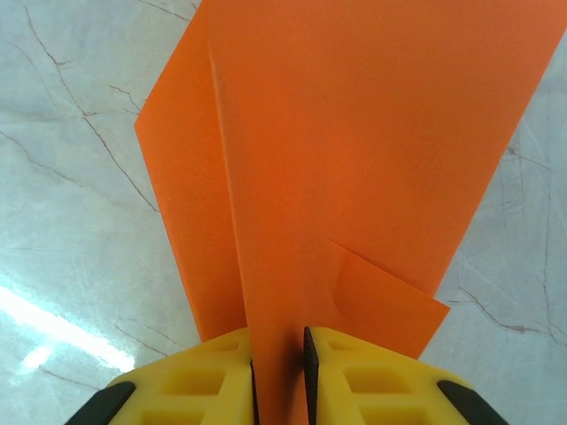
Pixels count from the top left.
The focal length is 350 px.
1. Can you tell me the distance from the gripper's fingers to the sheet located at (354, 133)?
Looks like 2.4 inches.
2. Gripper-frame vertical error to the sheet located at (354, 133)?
You'd move 2.0 inches up.
